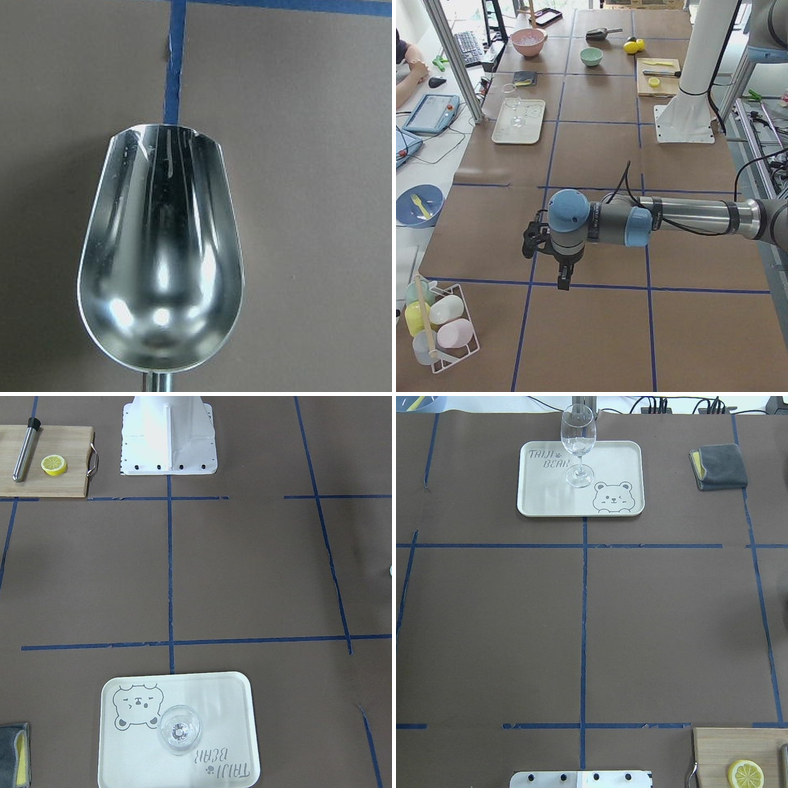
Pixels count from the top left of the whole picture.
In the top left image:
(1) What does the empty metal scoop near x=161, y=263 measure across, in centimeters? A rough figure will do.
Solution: 10 centimeters
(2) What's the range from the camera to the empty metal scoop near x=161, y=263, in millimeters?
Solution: 306 millimeters
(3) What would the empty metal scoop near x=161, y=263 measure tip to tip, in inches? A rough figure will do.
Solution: 6 inches
